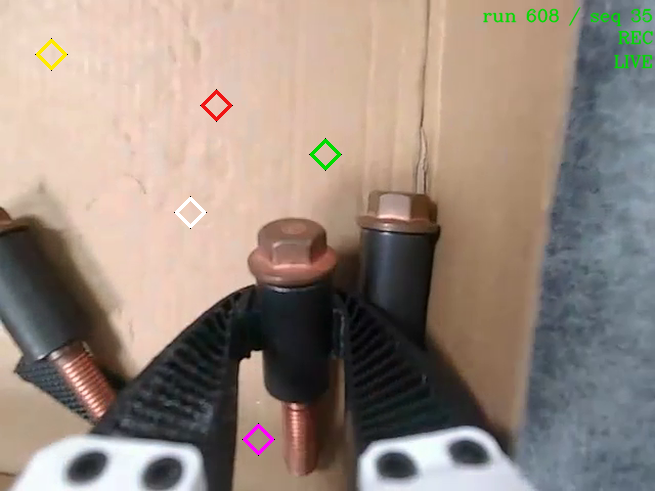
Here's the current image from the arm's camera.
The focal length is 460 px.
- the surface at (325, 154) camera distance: 5.0 inches.
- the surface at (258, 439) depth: 5.6 inches.
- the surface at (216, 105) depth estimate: 5.0 inches.
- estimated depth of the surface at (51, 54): 5.2 inches.
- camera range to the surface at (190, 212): 5.2 inches.
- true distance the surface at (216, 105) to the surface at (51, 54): 1.9 inches.
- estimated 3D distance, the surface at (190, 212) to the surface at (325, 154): 1.7 inches.
